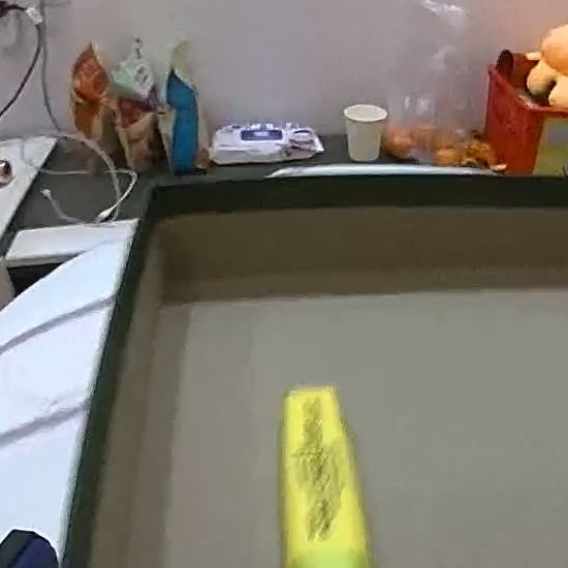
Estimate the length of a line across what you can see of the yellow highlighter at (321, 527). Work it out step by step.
True size ≈ 3.0 cm
Endpoints: (278, 533), (367, 521)
Apparent size = √((367 − 278)² + (533 − 521)²) = 90 px
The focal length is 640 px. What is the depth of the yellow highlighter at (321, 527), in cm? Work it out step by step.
Depth = focal length × true size ÷ apparent size = 640 × 3.0 ÷ 90 = 21.3 cm
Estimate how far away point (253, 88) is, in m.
1.114
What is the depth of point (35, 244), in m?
0.919
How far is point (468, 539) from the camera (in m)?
0.215
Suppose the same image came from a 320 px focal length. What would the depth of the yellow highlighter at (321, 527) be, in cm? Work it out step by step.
Depth = focal length × true size ÷ apparent size = 320 × 3.0 ÷ 90 = 10.7 cm
